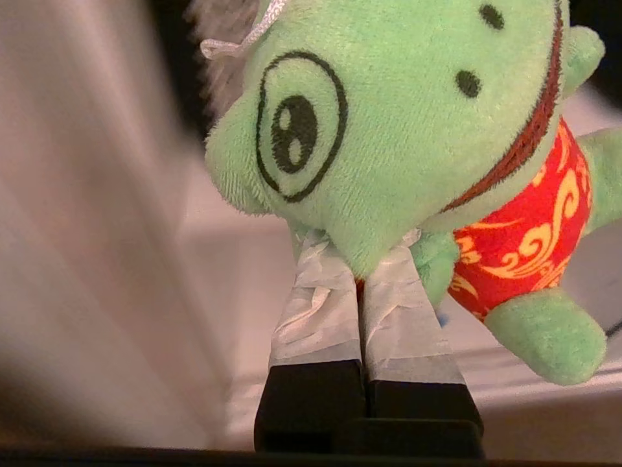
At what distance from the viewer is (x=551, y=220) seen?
0.469 feet

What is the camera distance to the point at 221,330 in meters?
0.609

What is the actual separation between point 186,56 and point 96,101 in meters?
0.133

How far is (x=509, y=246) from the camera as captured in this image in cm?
14.5

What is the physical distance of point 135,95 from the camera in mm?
330

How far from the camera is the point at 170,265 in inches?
17.54

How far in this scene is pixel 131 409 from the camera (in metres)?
0.510

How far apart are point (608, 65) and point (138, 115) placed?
1.996 feet

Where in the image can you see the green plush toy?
(411, 130)

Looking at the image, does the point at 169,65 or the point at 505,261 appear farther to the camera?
the point at 169,65

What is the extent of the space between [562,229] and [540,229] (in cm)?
1.3

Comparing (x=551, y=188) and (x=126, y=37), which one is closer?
(x=551, y=188)

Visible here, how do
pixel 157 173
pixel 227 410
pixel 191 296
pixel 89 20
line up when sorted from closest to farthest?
pixel 89 20 → pixel 157 173 → pixel 191 296 → pixel 227 410

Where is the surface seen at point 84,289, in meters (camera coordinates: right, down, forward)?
(-0.193, 0.048, 0.357)

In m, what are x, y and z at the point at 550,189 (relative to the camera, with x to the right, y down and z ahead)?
(0.078, -0.014, 0.137)

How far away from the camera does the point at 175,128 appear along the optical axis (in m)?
0.435

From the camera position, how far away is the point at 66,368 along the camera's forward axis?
0.402 meters

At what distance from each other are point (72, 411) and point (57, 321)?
0.161 m
